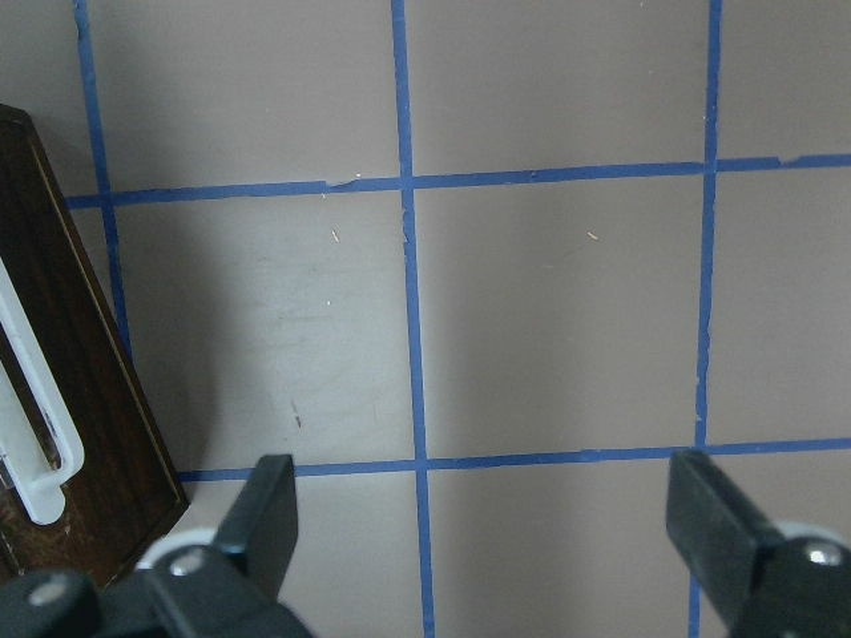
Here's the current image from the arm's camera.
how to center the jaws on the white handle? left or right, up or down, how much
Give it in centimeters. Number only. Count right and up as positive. [-24.6, -9.6]
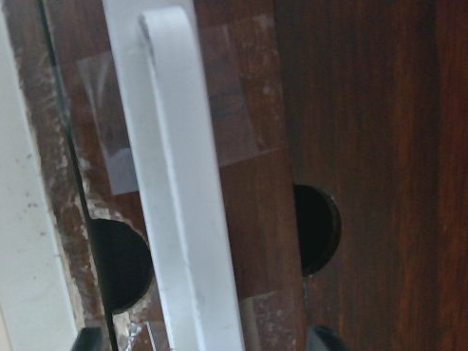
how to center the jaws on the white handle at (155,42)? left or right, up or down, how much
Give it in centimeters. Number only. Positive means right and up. [-1.6, 9.5]
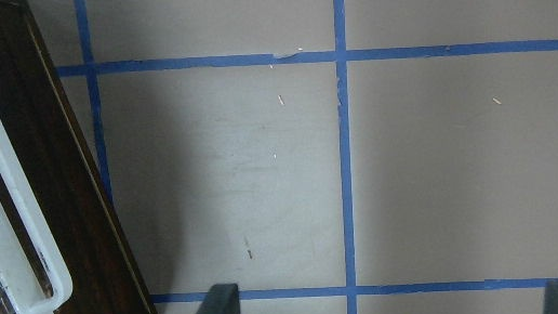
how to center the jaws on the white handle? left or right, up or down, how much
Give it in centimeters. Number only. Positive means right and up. [-23.6, -9.4]
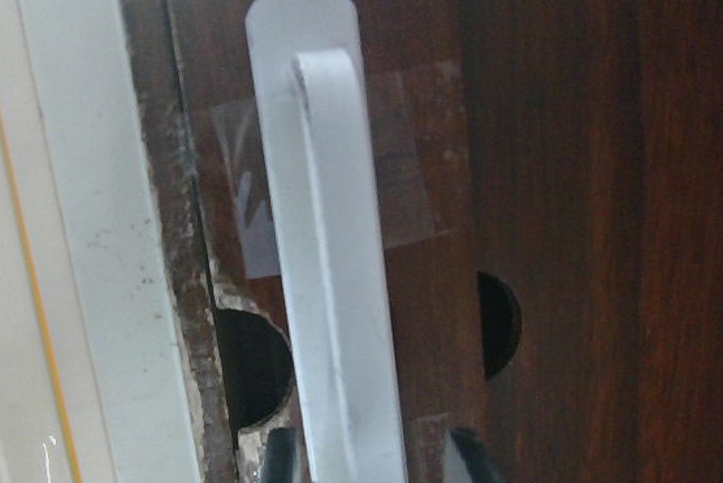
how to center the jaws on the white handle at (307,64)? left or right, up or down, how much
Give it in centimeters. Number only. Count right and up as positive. [-1.7, 9.6]
